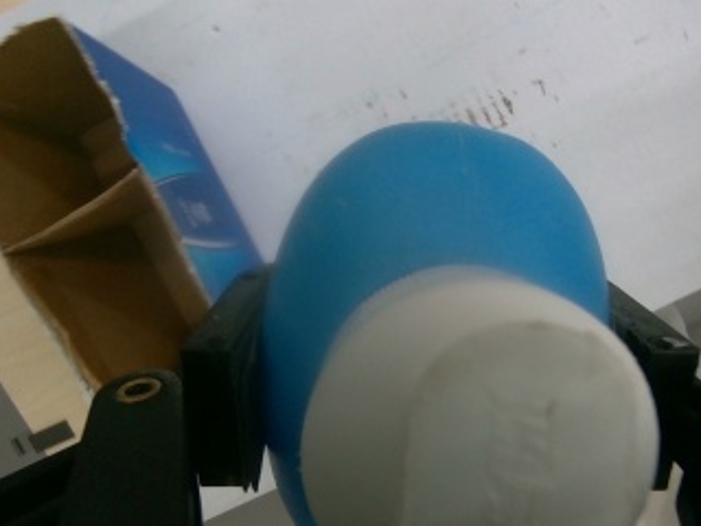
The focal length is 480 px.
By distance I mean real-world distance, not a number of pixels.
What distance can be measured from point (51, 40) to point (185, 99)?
0.472ft

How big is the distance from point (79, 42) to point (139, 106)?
1.95 inches

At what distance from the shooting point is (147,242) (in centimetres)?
44.2

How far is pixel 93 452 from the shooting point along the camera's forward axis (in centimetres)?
5.8

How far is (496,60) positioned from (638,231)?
0.208 metres

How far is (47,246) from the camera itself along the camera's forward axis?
318 millimetres

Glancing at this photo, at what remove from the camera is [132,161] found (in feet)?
1.433

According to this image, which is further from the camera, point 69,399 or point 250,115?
point 69,399

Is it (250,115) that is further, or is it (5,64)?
(250,115)

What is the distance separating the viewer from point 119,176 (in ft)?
1.441

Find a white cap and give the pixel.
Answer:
(430, 329)

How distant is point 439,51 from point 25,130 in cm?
33.8

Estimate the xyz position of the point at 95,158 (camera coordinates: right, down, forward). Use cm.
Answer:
(-23.1, -9.4, 43.7)

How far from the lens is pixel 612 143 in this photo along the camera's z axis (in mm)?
425

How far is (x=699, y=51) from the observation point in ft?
1.354

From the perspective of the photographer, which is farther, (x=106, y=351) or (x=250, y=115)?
(x=250, y=115)

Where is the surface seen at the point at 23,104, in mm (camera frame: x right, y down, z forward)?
(-228, -111, 338)

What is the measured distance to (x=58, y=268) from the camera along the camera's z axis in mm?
321
